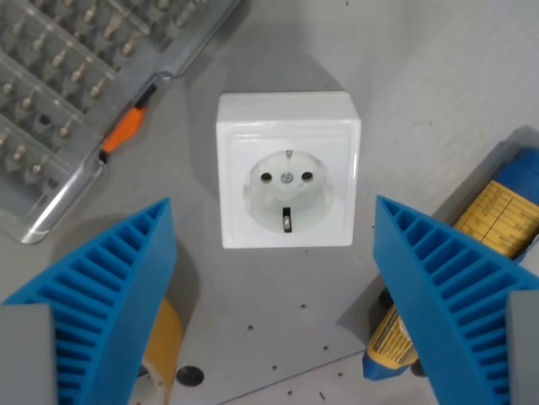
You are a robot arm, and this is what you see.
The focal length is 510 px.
Question: Is the breadth of the square white plastic wall socket seen at (289, 145) smaller than 90mm?
Answer: yep

Question: Report the depth value at the square white plastic wall socket seen at (289, 145). Report lengths in millimeters.
Answer: approx. 214mm

